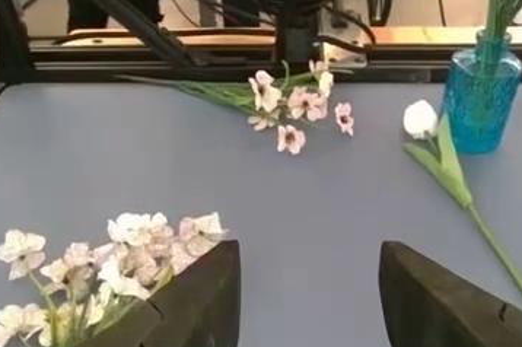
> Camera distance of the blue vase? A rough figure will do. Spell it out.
Forty-two centimetres.
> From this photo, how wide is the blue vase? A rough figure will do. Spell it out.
Six centimetres.
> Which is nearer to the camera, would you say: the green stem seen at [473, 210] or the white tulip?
The green stem.
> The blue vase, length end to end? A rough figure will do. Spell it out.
Eleven centimetres.
